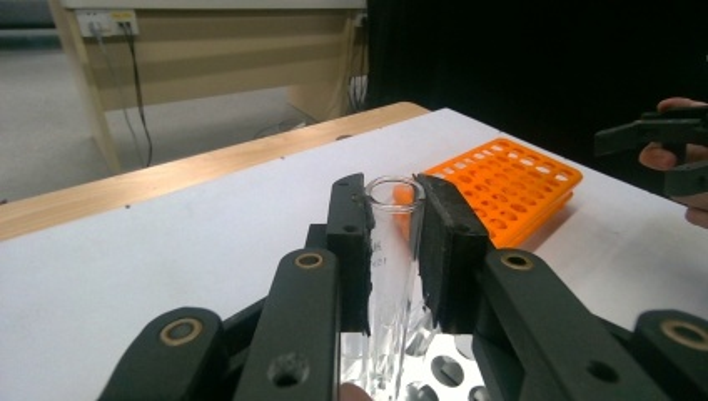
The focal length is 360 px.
I want to know how far the shiny metal rack at pixel [443, 370] is from the camera. (Unit: centimeters)

19.5 centimetres

In this picture, how far from the camera is the surface at [159, 129] (centimeters)?

186.7 centimetres

Estimate the true distance between the shiny metal rack at pixel [443, 370] and the surface at [393, 67]. (Unit: centimeters)

150.0 centimetres

If you measured from the camera, how much farther would the surface at [177, 194] be than the surface at [441, 313] (centimeters)?

33.0 centimetres

Checking: how far is the surface at [162, 122] from my camera right now (centimeters)?

193.2 centimetres

The surface at [490, 74] — depth (centimeters)?

130.8 centimetres

Order the surface at [393, 67] and the surface at [154, 243] by distance to the camera: which is closest?

The surface at [154, 243]

